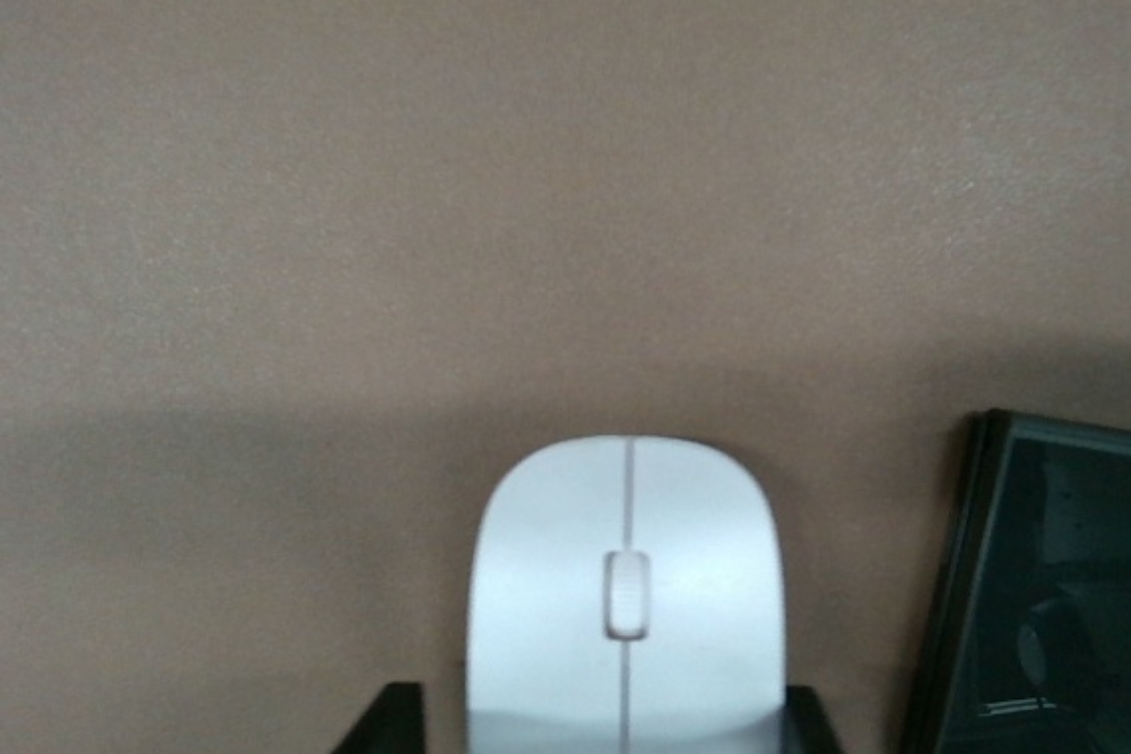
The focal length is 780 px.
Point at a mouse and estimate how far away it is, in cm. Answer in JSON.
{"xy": [626, 602], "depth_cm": 13.4}
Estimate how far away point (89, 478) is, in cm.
15.5
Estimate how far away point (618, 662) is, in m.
0.14
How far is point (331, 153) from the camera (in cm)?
14.5
